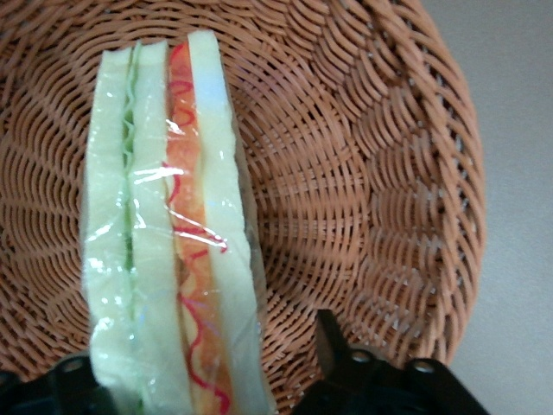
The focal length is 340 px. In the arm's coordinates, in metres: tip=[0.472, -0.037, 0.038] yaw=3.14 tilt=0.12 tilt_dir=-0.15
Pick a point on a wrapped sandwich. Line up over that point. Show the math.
Wrapped sandwich: at (199, 217)
Going straight down, the gripper lands at: (262, 298)
Gap right in the image ≈ -0.006 m
Gap up in the image ≈ 0.060 m
Image right, in the arm's axes = (cos(yaw), sin(yaw)) = (cos(3.14), sin(3.14)) = (-1.000, 0.002)
Image up, in the arm's axes = (-sin(yaw), cos(yaw)) = (-0.002, -1.000)
Move = gap right × image right + gap up × image up = -0.006 × (-1.000, 0.002) + 0.060 × (-0.002, -1.000) = (0.006, -0.060) m
New position = tip + move = (0.472, -0.037) + (0.006, -0.060) = (0.478, -0.097) m
Length of the move = √(0.006² + (-0.060)²) = 0.060 m
Already lined up (within 0.02 m)? 0.060 ≥ 0.02, so no
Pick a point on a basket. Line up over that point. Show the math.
Basket: at (371, 173)
Going straight down, the gripper lands at: (262, 298)
Gap right in the image ≈ 0.058 m
Gap up in the image ≈ 0.070 m
Image right, in the arm's axes = (cos(yaw), sin(yaw)) = (cos(3.14), sin(3.14)) = (-1.000, 0.002)
Image up, in the arm's axes = (-sin(yaw), cos(yaw)) = (-0.002, -1.000)
Move = gap right × image right + gap up × image up = 0.058 × (-1.000, 0.002) + 0.070 × (-0.002, -1.000) = (-0.058, -0.070) m
New position = tip + move = (0.472, -0.037) + (-0.058, -0.070) = (0.414, -0.107) m
Length of the move = √((-0.058)² + (-0.070)²) = 0.091 m
Already lined up (within 0.02 m)? 0.091 ≥ 0.02, so no
